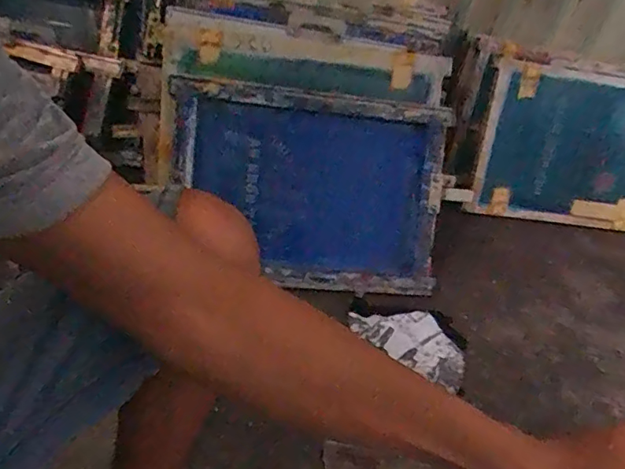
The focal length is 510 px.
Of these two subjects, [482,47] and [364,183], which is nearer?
[364,183]

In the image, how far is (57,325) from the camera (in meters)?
0.38

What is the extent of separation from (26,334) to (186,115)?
64.8 centimetres

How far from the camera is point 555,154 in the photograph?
4.301 feet

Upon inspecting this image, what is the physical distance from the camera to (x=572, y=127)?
1.28 m

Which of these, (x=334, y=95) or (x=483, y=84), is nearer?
(x=334, y=95)

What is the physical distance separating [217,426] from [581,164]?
1.10m

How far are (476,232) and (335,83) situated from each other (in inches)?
23.60

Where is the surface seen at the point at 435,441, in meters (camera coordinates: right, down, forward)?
(0.079, 0.132, 0.328)

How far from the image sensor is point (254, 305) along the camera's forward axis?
0.35 metres

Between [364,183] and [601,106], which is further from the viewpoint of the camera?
[601,106]

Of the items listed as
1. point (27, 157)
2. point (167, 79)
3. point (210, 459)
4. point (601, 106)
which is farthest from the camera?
point (601, 106)

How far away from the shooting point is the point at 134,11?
1049mm

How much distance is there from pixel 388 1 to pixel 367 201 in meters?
0.43

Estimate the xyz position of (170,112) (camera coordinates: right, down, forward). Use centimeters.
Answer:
(-26.9, -23.1, 97.3)

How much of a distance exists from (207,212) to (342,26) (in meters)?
0.75

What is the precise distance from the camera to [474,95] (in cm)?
134.6

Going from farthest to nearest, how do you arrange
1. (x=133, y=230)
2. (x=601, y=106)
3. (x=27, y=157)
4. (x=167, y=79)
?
(x=601, y=106)
(x=167, y=79)
(x=133, y=230)
(x=27, y=157)

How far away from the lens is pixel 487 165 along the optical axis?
4.483 ft

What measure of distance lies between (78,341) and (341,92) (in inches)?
29.05

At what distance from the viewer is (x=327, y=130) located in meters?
1.00

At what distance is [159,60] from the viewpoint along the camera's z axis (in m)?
0.99

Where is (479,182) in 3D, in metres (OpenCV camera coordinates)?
(0.442, -0.136, 1.358)
